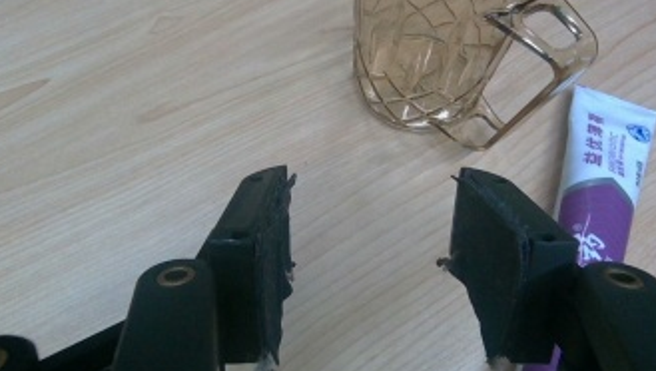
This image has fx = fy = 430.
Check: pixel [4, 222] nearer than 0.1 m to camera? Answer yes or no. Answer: No.
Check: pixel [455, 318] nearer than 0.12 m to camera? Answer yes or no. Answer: No.
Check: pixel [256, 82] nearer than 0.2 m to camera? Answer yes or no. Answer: No.
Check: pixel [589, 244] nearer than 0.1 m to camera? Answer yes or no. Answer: No.
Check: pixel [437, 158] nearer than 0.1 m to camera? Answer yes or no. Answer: No.
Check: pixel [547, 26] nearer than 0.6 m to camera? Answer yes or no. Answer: Yes.
